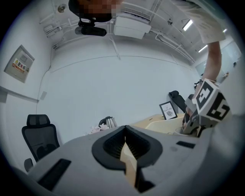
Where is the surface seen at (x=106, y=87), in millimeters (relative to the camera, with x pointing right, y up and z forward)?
(-251, 151, 870)

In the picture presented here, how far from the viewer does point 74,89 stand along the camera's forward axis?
2.472ft

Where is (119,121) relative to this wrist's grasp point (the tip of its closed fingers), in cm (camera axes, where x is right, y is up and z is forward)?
(-5.9, -29.4, 68.8)

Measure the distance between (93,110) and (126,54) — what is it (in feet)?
4.244

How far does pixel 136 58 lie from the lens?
45.03 inches

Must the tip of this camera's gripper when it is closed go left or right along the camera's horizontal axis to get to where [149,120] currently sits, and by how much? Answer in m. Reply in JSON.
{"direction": "right", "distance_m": 0.361}

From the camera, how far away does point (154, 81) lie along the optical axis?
109.0 centimetres

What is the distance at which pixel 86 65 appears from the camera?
0.880 metres

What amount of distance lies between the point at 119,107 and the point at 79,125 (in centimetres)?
65.2

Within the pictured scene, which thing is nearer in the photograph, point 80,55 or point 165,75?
point 80,55

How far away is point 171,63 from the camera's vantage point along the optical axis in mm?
1474

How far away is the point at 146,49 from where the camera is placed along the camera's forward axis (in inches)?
52.71

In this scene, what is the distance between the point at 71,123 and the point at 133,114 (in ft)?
3.100

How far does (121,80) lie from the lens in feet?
3.100

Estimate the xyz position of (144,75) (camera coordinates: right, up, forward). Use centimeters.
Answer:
(42.1, 42.7, 106.6)

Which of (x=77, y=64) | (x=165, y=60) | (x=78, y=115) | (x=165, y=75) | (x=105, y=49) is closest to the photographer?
(x=78, y=115)

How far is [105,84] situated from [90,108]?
1.430ft

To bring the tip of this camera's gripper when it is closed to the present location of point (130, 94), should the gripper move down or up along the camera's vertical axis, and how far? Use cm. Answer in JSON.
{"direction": "up", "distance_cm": 10.5}

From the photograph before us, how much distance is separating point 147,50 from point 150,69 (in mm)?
754

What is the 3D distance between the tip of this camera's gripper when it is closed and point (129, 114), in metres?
0.771

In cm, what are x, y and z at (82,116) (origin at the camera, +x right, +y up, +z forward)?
(-58.7, -26.7, 70.5)

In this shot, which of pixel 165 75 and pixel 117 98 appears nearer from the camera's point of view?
pixel 117 98

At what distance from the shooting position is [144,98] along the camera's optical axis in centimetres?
95.7

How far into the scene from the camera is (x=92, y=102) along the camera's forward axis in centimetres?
78.1

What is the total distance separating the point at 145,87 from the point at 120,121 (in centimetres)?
71.9

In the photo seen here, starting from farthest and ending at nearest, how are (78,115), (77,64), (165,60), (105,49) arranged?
(165,60) > (105,49) > (77,64) > (78,115)

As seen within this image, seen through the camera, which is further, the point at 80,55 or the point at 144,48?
the point at 144,48
